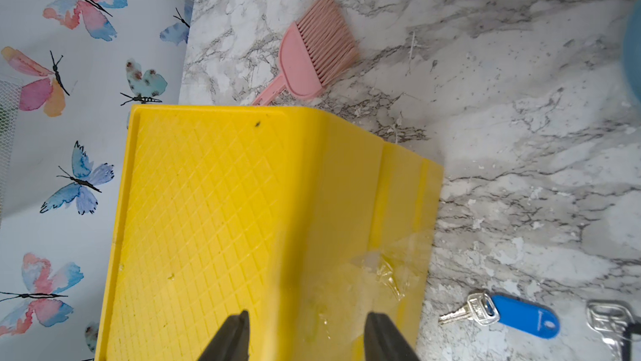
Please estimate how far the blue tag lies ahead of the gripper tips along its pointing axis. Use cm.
10.0
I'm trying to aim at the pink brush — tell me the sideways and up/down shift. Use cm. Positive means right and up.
(2.2, 5.6)
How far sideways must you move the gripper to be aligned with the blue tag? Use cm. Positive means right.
18.8
